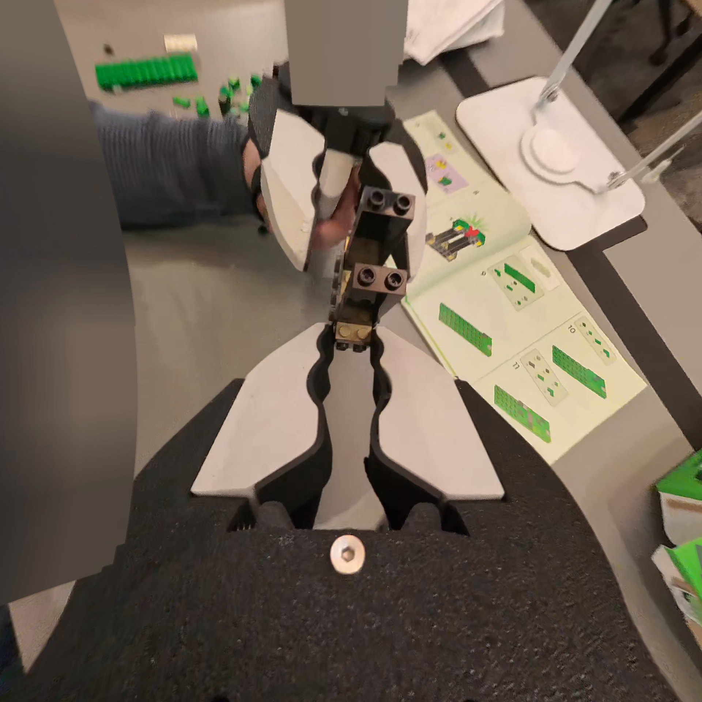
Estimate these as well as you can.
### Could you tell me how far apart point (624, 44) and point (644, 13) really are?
Around 34.2 cm

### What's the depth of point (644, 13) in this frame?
Around 163.9 cm

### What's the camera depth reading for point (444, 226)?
Around 30.3 cm

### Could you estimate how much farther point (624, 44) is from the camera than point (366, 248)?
Around 144.5 cm

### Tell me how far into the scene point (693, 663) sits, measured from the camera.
Around 24.7 cm

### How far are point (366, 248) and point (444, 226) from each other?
Around 23.5 cm

